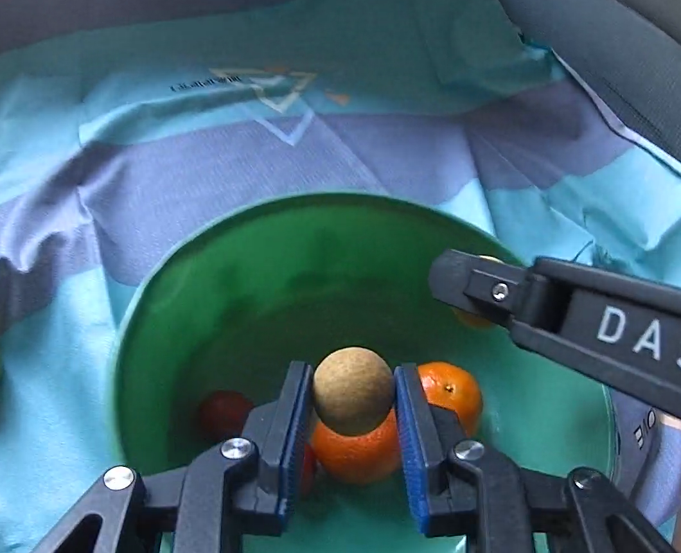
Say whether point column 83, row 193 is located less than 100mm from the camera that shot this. no
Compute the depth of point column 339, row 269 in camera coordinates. approximately 232mm
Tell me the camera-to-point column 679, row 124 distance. approximately 398mm
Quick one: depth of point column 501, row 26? approximately 487mm
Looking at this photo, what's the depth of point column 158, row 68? approximately 401mm
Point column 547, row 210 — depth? approximately 407mm
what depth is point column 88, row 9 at approximately 337mm
